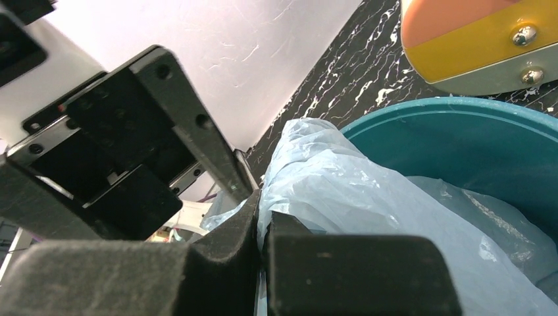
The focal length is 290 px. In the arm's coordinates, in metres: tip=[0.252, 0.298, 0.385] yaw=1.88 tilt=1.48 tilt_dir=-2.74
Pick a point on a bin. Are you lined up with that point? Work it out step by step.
Bin: pixel (477, 143)
Spot straight below the gripper: (472, 278)
Error right in the picture ≈ 0.086 m
Error up in the picture ≈ 0.058 m
Picture right, in the arm's axes = (cos(yaw), sin(yaw)) = (cos(1.88), sin(1.88)) = (-0.304, 0.953)
Picture up, in the arm's axes = (-sin(yaw), cos(yaw)) = (-0.953, -0.304)
Move = error right × picture right + error up × picture up = 0.086 × (-0.304, 0.953) + 0.058 × (-0.953, -0.304) = (-0.081, 0.064) m
Goal = tip + move = (0.252, 0.298) + (-0.081, 0.064) = (0.171, 0.362) m
Distance to move = √((-0.081)² + 0.064²) = 0.103 m
Lined up (within 0.02 m)? 0.103 ≥ 0.02, so no
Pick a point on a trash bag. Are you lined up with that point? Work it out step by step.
Trash bag: pixel (345, 195)
Spot straight below the gripper: (472, 278)
Error right in the picture ≈ 0.053 m (as if seen from straight overhead; perspective puts the point's pixel left of the landing spot)
Error up in the picture ≈ -0.022 m (as if seen from straight overhead; perspective puts the point's pixel above the landing spot)
Picture right, in the arm's axes = (cos(yaw), sin(yaw)) = (cos(1.88), sin(1.88)) = (-0.304, 0.953)
Picture up, in the arm's axes = (-sin(yaw), cos(yaw)) = (-0.953, -0.304)
Move = error right × picture right + error up × picture up = 0.053 × (-0.304, 0.953) + (-0.022) × (-0.953, -0.304) = (0.005, 0.057) m
Goal = tip + move = (0.252, 0.298) + (0.005, 0.057) = (0.257, 0.355) m
Distance to move = √(0.005² + 0.057²) = 0.057 m
Lined up (within 0.02 m)? 0.057 ≥ 0.02, so no
